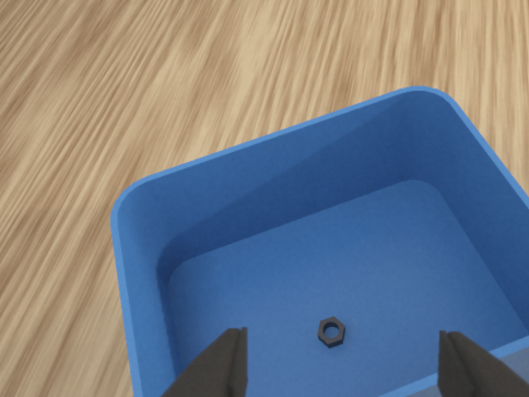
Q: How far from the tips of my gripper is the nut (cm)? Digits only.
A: 15.4
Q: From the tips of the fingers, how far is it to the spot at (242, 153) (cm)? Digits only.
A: 15.1
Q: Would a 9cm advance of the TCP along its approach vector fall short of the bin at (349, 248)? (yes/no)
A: Yes.
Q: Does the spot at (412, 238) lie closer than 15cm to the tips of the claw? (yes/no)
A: No.
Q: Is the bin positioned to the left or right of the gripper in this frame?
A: right
